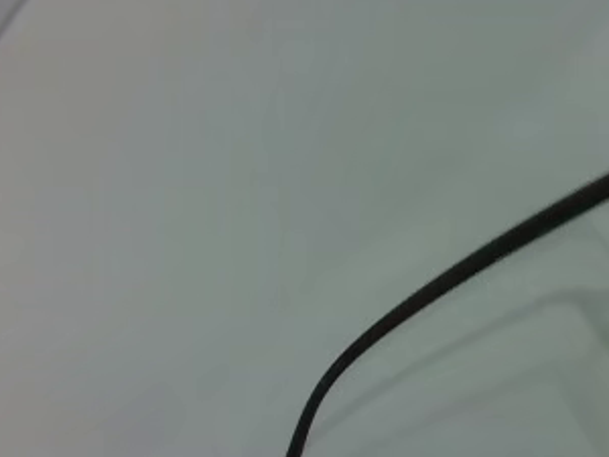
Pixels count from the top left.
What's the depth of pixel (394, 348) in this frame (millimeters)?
376 mm.
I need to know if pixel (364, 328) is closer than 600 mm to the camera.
Yes.
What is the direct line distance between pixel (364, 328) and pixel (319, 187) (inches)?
2.7 in.
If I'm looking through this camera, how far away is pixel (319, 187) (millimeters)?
433 mm.
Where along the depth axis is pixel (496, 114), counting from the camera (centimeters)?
45.2 cm.
